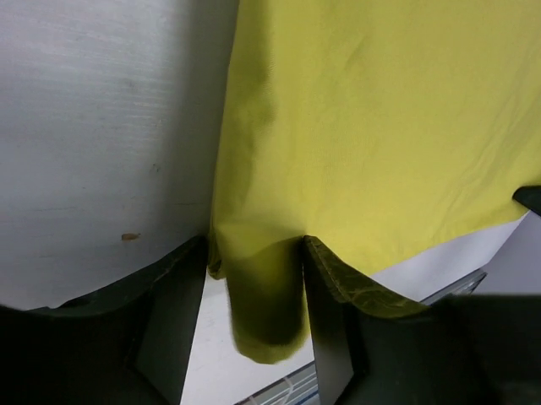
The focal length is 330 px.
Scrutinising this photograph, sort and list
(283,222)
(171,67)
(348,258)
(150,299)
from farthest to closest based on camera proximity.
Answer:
1. (348,258)
2. (283,222)
3. (171,67)
4. (150,299)

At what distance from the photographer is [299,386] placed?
39.9cm

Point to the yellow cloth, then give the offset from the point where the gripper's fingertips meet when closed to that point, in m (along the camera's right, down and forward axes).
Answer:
(363, 126), offset (0.051, -0.053, 0.001)

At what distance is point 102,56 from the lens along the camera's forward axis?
0.290 ft

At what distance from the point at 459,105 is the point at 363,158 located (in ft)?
0.253

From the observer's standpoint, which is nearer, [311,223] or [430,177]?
[311,223]

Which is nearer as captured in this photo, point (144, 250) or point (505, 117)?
point (144, 250)

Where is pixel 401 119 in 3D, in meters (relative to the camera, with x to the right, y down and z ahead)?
(0.068, -0.043, 0.163)

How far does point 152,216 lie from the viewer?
128 millimetres

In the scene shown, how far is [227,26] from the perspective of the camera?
0.340 ft

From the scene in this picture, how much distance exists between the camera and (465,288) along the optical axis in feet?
2.523

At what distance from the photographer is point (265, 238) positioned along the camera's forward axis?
0.129 metres

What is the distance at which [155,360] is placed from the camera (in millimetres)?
82

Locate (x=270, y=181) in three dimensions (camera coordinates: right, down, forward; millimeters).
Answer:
(2, -9, 120)

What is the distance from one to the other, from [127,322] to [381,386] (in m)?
0.049

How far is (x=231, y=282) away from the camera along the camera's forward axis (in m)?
0.129

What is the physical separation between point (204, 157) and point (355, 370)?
91 millimetres

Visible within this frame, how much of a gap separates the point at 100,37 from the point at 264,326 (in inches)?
4.57
